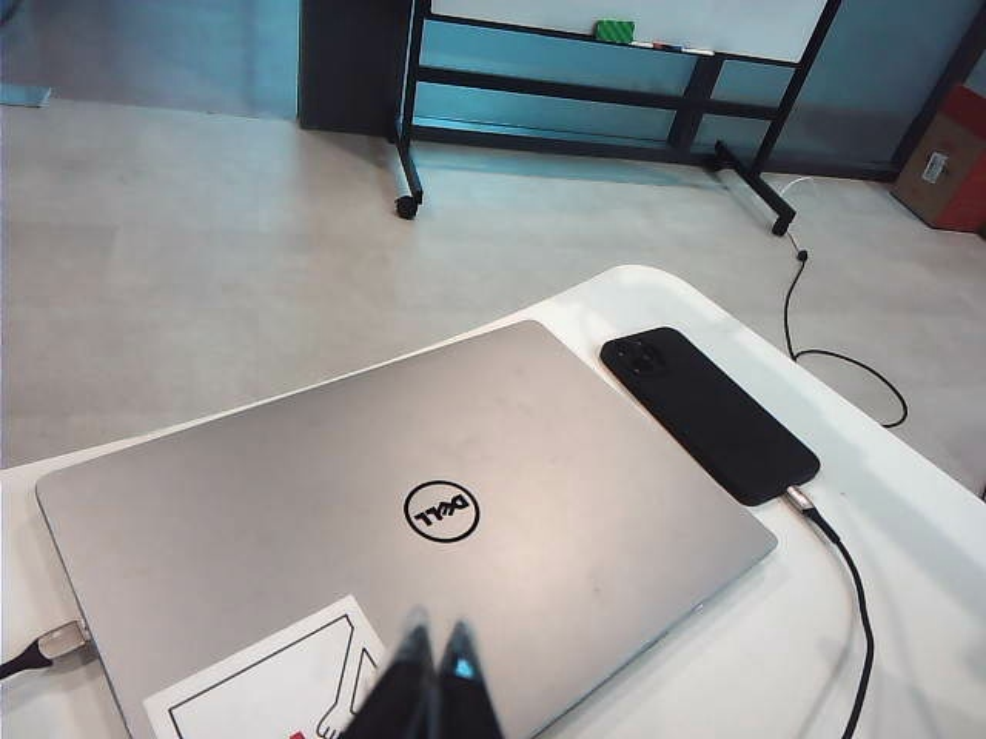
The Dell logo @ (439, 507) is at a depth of fifteen inches.
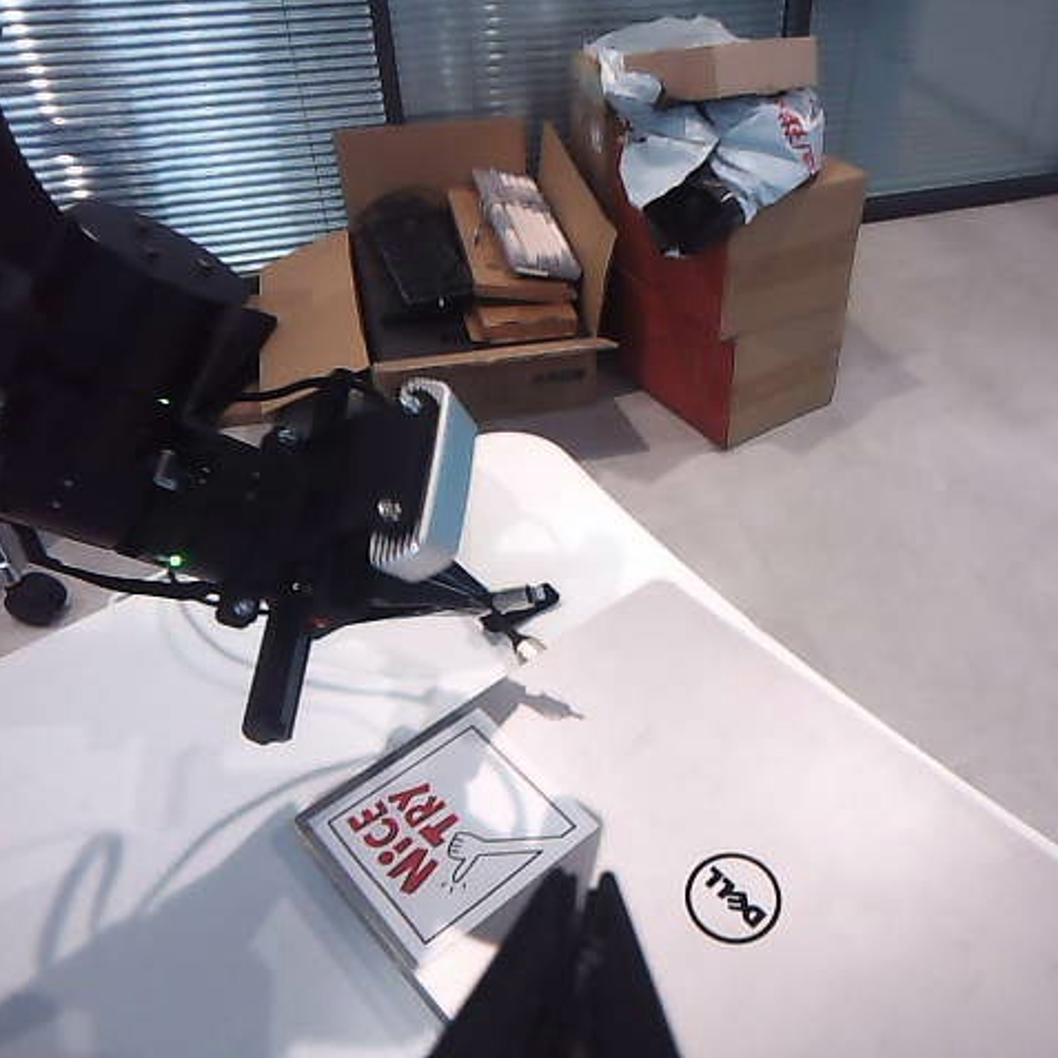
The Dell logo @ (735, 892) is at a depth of seventeen inches.
